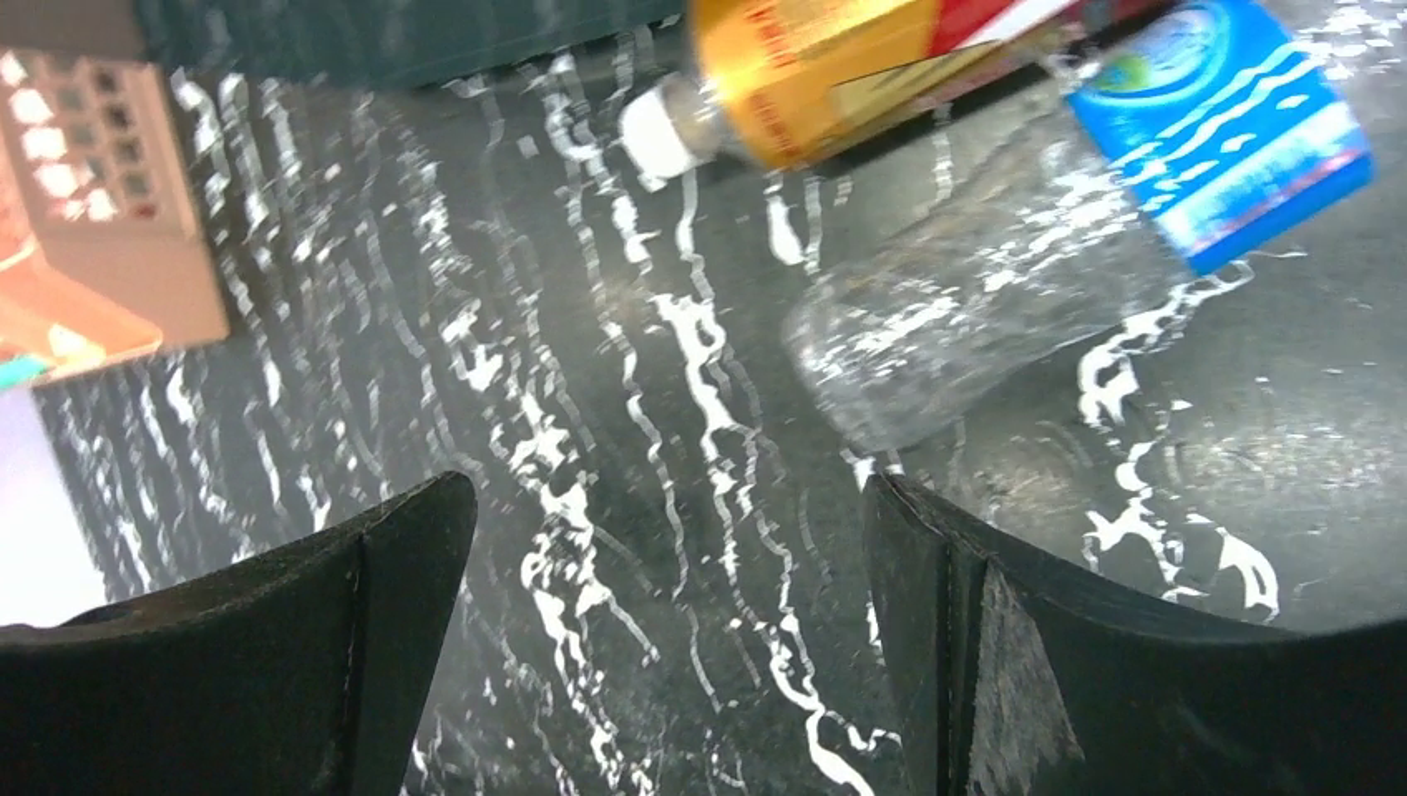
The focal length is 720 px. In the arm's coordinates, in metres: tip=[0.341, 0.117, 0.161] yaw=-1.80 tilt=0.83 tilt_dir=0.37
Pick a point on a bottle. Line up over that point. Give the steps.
Bottle: pixel (1057, 247)
Spot straight below the gripper: (819, 407)
Error right in the picture ≈ 0.062 m
Error up in the picture ≈ 0.049 m
Picture right, in the arm's axes = (cos(yaw), sin(yaw)) = (cos(-1.80), sin(-1.80)) = (-0.227, -0.974)
Picture up, in the arm's axes = (-sin(yaw), cos(yaw)) = (0.974, -0.227)
Move = error right * picture right + error up * picture up = 0.062 * (-0.227, -0.974) + 0.049 * (0.974, -0.227) = (0.034, -0.072) m
New position = tip + move = (0.341, 0.117) + (0.034, -0.072) = (0.375, 0.045) m
Distance to move = sqrt(0.034^2 + (-0.072)^2) = 0.080 m
Lined up before the move (within 0.02 m)? 0.080 >= 0.02, so no
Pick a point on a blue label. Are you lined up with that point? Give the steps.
Blue label: pixel (1213, 115)
Spot straight below the gripper: (819, 407)
Error right in the picture ≈ 0.091 m
Error up in the picture ≈ 0.079 m
Picture right, in the arm's axes = (cos(yaw), sin(yaw)) = (cos(-1.80), sin(-1.80)) = (-0.227, -0.974)
Picture up, in the arm's axes = (-sin(yaw), cos(yaw)) = (0.974, -0.227)
Move = error right * picture right + error up * picture up = 0.091 * (-0.227, -0.974) + 0.079 * (0.974, -0.227) = (0.056, -0.107) m
New position = tip + move = (0.341, 0.117) + (0.056, -0.107) = (0.397, 0.010) m
Distance to move = sqrt(0.056^2 + (-0.107)^2) = 0.121 m
Lined up (within 0.02 m)? 0.121 >= 0.02, so no
